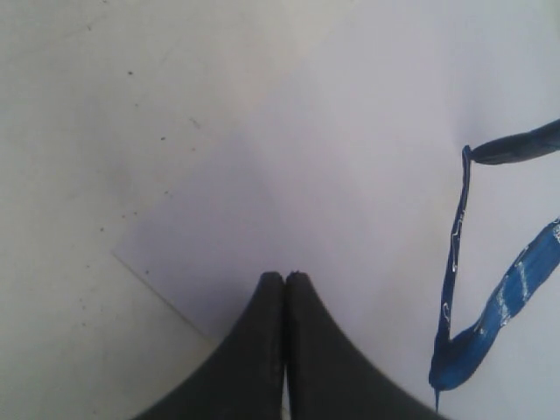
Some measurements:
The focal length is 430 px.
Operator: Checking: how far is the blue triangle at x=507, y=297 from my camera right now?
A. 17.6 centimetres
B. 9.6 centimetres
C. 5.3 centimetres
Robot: A. 17.6 centimetres
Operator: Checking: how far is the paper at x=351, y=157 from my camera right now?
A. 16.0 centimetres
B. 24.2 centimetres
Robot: A. 16.0 centimetres
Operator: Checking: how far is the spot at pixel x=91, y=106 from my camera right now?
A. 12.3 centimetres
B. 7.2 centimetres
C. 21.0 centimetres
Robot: A. 12.3 centimetres
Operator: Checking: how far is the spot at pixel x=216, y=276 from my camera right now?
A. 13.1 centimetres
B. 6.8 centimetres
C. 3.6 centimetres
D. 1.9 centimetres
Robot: A. 13.1 centimetres
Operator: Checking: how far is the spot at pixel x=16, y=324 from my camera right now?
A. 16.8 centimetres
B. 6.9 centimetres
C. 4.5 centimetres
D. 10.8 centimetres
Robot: D. 10.8 centimetres
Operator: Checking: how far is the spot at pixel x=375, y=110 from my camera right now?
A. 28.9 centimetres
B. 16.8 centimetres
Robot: B. 16.8 centimetres
